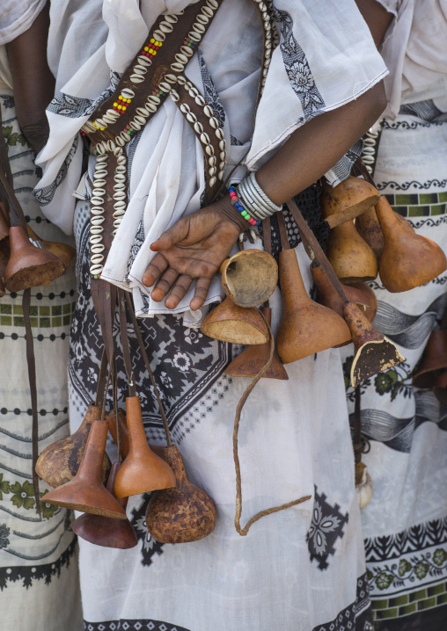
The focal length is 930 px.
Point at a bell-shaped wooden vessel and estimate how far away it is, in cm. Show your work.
Pixel: (304, 317)
Opposite edges: (282, 250), (316, 351)
Size in the image = √((316 − 282)² + (351 − 250)²) = 107 px
Physical size ≈ 15.0 cm
Depth = focal length × physical size ÷ size in the image = 930 × 15.0 ÷ 107 = 130.4 cm
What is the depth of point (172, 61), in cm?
127.9
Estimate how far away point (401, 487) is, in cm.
181.1
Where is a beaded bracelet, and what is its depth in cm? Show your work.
Pixel: (241, 207)
Opposite edges: (228, 189), (254, 225)
Size in the image = √((254 − 228)² + (225 − 189)²) = 44 px
Physical size ≈ 6.3 cm
Depth = focal length × physical size ÷ size in the image = 930 × 6.3 ÷ 44 = 133.2 cm
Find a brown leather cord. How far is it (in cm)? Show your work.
Pixel: (32, 396)
Opposite edges: (27, 289), (40, 516)
Size in the image = √((40 − 27)² + (516 − 289)²) = 227 px
Physical size ≈ 35.7 cm
Depth = focal length × physical size ÷ size in the image = 930 × 35.7 ÷ 227 = 146.3 cm
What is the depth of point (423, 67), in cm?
148.1
